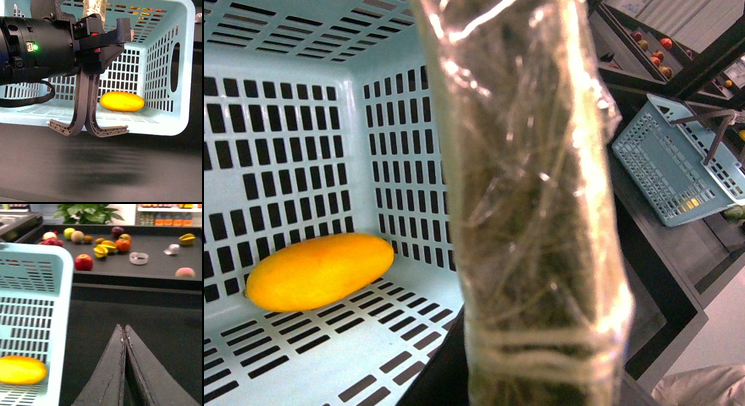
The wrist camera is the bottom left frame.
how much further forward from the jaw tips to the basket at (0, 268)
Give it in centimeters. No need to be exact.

For the fingertips to be even with the basket at (0, 268), the arm must advance 30 cm.

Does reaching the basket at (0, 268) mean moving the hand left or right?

To grasp the basket at (0, 268), the jaws have to slide left.

